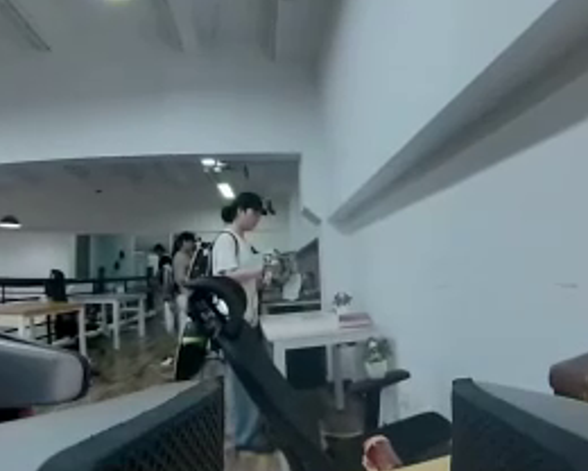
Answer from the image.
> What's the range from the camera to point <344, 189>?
208.2 centimetres
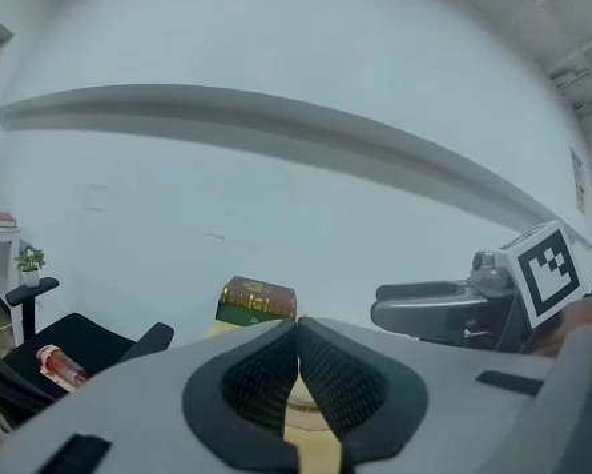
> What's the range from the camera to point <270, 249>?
73.0 centimetres
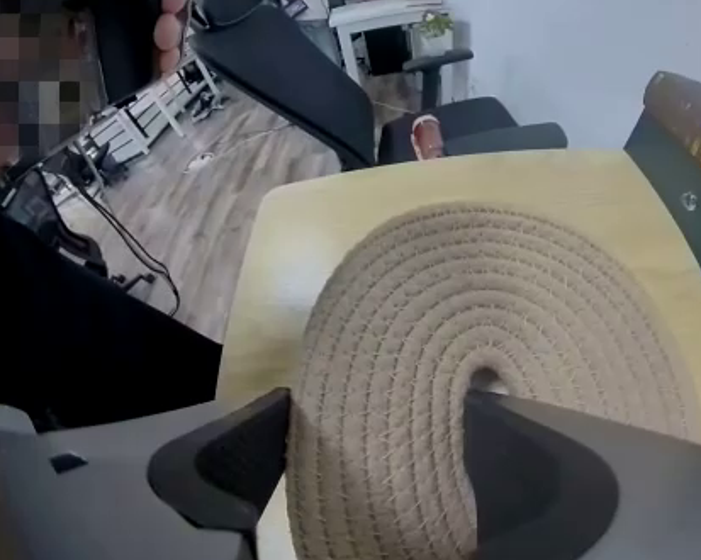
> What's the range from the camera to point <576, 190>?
19.3 centimetres
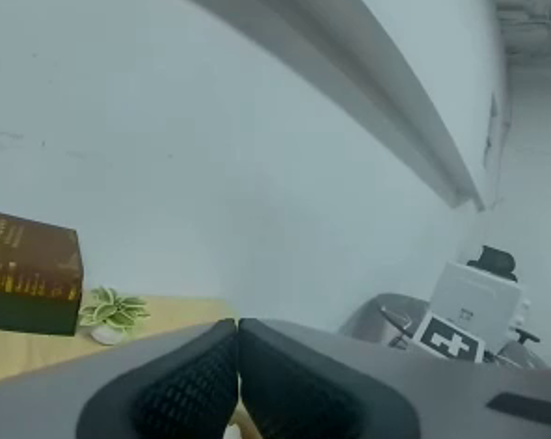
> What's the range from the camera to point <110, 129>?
40.4 centimetres
